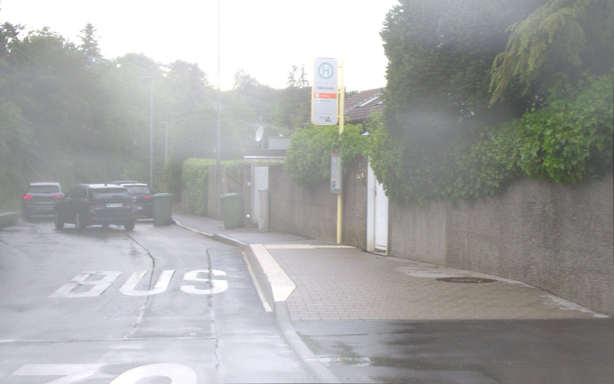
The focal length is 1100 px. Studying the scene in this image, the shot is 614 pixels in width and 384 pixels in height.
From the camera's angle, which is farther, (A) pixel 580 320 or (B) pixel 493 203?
(B) pixel 493 203

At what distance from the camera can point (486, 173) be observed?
14405 millimetres

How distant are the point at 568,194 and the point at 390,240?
7378 mm

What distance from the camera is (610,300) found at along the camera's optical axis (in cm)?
1151

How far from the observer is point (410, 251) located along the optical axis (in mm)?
18093

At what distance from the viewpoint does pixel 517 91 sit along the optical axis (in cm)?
1375

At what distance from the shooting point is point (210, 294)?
1379 centimetres

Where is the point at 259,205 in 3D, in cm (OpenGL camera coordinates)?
(-139, -52, -3322)

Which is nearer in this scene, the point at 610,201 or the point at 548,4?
the point at 610,201

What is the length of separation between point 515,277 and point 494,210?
108 cm

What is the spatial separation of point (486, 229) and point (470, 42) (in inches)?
107

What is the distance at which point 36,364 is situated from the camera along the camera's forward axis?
8.84 m

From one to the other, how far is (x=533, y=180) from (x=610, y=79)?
2215 mm

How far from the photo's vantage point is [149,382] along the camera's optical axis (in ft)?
26.7

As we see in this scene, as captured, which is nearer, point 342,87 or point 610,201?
point 610,201

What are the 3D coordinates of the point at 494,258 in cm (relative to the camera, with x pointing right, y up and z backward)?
(254, -94, -1468)

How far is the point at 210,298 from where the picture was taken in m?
13.4

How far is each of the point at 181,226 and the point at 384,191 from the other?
49.7ft

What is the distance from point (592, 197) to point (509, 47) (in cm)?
284

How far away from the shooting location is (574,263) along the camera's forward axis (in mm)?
12326

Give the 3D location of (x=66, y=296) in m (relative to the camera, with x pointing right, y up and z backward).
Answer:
(-3.06, -1.38, -14.09)

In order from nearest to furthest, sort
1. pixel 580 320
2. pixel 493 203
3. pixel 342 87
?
pixel 580 320 → pixel 493 203 → pixel 342 87

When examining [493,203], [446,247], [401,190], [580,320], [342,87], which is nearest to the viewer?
[580,320]
